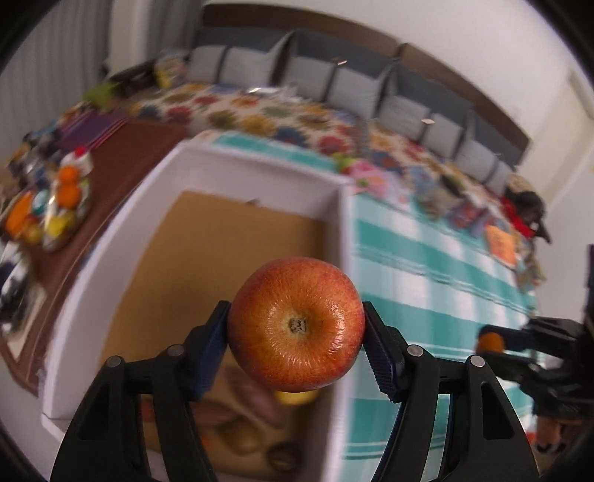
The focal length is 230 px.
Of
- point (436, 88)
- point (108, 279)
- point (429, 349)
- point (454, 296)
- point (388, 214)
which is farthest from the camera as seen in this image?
point (436, 88)

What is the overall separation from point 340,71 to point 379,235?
101.4 centimetres

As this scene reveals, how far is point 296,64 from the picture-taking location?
960 mm

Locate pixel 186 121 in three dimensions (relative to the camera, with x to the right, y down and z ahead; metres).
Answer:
(-0.460, -0.532, 0.798)

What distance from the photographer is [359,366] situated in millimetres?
298

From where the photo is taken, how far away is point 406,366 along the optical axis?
2.73 inches

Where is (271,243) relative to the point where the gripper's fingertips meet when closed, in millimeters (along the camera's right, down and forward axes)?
(-38, -39, 255)

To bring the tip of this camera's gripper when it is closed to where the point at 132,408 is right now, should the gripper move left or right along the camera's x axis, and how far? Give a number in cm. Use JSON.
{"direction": "left", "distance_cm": 5.4}

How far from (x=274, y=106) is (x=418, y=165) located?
74.1 centimetres

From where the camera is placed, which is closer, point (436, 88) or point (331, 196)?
point (331, 196)

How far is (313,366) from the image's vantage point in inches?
3.21

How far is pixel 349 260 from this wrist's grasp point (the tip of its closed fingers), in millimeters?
165

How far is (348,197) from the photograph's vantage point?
354 millimetres

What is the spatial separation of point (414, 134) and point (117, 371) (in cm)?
145.8

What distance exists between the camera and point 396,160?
0.895m

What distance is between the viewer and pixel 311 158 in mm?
578

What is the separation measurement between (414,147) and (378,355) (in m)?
1.345

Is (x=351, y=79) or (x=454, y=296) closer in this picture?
(x=454, y=296)

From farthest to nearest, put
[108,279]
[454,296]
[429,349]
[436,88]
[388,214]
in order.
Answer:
[436,88]
[388,214]
[454,296]
[429,349]
[108,279]

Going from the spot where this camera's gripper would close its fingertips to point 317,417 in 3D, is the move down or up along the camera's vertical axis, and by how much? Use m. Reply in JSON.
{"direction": "down", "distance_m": 0.165}

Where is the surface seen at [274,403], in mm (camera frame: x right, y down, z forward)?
(-22, 182, 219)

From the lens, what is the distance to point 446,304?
400 mm

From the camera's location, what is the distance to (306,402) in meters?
0.214

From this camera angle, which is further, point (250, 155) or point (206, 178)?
point (206, 178)

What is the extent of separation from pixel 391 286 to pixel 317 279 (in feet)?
1.166

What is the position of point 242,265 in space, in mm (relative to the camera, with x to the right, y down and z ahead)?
(-80, 31, 349)

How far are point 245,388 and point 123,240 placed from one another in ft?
0.797
